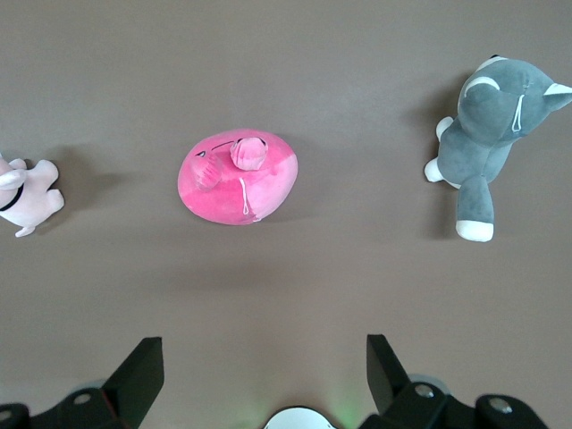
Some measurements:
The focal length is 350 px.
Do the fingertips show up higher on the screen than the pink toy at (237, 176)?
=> no
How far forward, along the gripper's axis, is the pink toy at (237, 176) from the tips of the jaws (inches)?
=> roughly 12.7 in
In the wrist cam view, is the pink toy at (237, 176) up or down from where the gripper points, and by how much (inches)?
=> 3.0 in up
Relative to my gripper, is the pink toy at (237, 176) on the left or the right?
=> left
